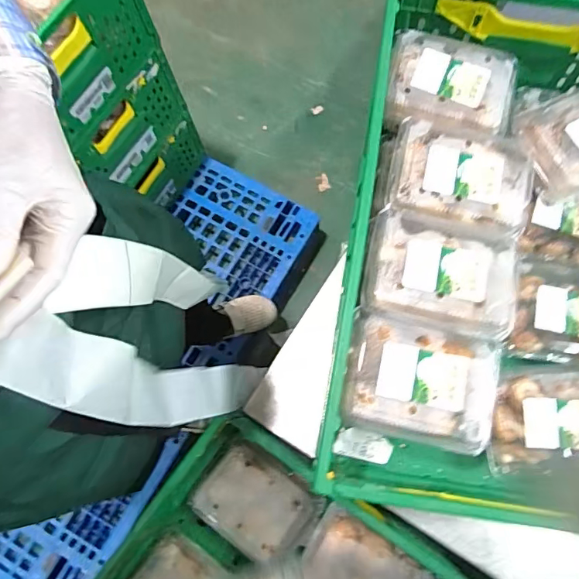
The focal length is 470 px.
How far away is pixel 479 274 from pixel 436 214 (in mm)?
91

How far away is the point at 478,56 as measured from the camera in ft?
1.928

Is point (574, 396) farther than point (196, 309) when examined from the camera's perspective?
No

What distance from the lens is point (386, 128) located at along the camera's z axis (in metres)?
0.645

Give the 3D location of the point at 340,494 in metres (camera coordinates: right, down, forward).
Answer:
(0.046, 0.177, 0.400)

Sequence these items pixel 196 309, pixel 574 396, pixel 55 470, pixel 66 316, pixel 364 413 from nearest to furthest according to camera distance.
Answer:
pixel 66 316 < pixel 55 470 < pixel 364 413 < pixel 574 396 < pixel 196 309

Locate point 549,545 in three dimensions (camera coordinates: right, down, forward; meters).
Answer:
(0.348, 0.342, 0.591)

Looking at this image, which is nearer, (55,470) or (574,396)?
(55,470)

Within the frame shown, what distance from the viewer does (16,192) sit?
268mm

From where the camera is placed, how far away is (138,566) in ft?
2.301

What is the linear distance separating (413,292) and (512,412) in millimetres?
218

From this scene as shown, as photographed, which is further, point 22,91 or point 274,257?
point 274,257

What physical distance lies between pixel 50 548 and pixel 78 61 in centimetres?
112.4

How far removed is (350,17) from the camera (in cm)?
176.1

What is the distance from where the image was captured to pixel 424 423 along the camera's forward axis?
1.557ft

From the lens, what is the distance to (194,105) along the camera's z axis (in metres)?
1.658

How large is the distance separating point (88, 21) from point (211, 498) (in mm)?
820

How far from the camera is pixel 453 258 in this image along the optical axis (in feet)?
1.689

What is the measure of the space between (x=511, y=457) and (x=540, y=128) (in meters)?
0.416

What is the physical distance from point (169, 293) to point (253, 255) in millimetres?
773

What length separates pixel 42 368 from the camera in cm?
32.0

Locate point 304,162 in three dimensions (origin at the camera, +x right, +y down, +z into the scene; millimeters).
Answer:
(58, -440, 1615)

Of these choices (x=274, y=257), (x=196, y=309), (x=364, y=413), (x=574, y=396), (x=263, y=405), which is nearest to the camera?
(x=364, y=413)
